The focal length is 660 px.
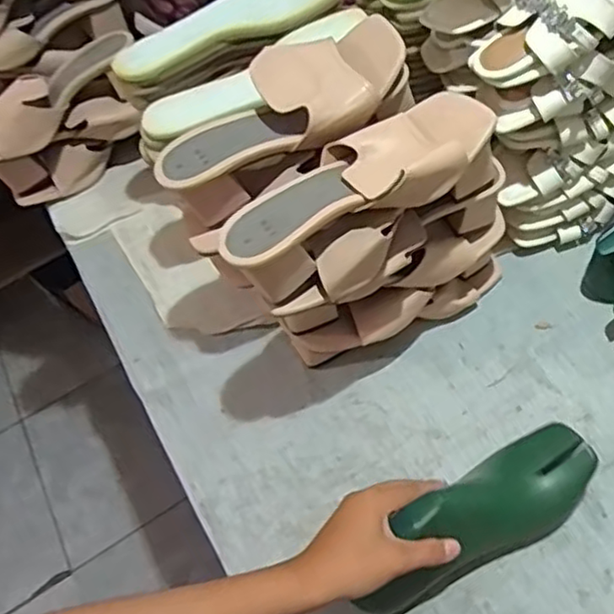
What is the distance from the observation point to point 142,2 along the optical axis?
2.847 ft

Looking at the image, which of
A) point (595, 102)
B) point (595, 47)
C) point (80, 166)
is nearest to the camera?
point (595, 47)

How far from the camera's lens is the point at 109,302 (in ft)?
2.588

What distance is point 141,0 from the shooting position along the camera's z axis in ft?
2.844

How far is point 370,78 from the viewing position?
0.560 m

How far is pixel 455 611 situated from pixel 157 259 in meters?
0.515

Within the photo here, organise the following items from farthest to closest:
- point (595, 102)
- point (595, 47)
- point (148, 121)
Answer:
point (148, 121) > point (595, 102) > point (595, 47)

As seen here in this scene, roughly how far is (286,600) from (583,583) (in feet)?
0.833

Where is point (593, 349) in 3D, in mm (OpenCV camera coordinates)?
(296, 44, 643)

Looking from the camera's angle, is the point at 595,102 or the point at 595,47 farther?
the point at 595,102

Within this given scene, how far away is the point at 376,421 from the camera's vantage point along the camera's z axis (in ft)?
2.173

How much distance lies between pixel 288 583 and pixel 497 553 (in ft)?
0.648

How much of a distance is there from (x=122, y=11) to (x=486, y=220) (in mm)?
552

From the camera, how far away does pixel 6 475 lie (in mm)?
1590

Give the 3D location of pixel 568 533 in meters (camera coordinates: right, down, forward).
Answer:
(0.232, 0.201, 0.559)

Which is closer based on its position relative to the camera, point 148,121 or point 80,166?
point 148,121

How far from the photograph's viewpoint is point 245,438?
0.684 m

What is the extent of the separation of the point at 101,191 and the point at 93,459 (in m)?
0.810

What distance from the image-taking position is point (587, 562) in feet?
1.780

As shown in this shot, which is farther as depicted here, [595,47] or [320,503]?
[320,503]

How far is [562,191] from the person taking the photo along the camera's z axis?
653 mm

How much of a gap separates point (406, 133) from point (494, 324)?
251 mm

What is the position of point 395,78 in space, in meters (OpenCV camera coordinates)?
(0.080, -0.198, 0.564)
